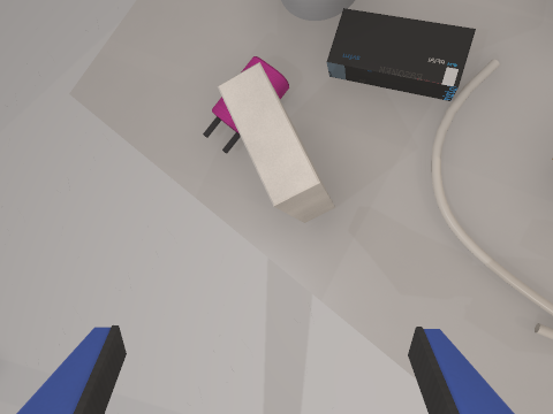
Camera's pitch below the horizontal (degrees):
76 degrees
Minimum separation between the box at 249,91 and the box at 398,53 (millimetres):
42 millimetres
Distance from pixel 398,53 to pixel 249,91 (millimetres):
113 millimetres
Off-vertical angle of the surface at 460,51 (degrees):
89 degrees
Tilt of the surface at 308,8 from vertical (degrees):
3 degrees
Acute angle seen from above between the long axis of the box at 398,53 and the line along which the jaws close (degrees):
18 degrees
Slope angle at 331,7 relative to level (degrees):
87 degrees
